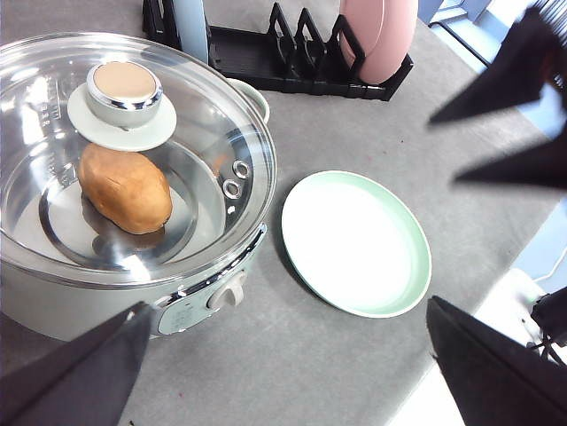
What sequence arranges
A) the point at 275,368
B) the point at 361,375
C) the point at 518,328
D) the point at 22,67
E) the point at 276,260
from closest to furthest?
1. the point at 22,67
2. the point at 275,368
3. the point at 361,375
4. the point at 276,260
5. the point at 518,328

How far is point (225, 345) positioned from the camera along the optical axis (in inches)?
15.44

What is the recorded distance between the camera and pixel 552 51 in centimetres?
26.1

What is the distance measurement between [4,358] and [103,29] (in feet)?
1.48

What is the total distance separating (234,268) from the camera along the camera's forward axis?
1.007ft

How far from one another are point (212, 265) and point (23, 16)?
491 mm

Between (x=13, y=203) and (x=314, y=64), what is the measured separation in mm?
464

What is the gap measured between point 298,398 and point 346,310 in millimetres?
105

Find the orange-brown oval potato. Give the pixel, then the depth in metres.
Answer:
(125, 188), 0.333 metres

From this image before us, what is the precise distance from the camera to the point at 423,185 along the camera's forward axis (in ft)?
2.08

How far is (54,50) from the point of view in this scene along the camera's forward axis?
32.9cm

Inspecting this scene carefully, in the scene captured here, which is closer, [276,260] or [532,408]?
[532,408]

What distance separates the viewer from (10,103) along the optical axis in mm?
315

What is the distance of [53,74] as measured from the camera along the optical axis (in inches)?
13.39

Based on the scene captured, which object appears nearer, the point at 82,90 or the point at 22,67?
the point at 82,90

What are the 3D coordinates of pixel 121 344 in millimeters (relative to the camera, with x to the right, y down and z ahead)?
(-44, 34, 103)

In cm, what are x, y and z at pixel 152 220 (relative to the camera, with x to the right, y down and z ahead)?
(-12.3, 0.7, 34.9)

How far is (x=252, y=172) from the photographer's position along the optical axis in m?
0.35
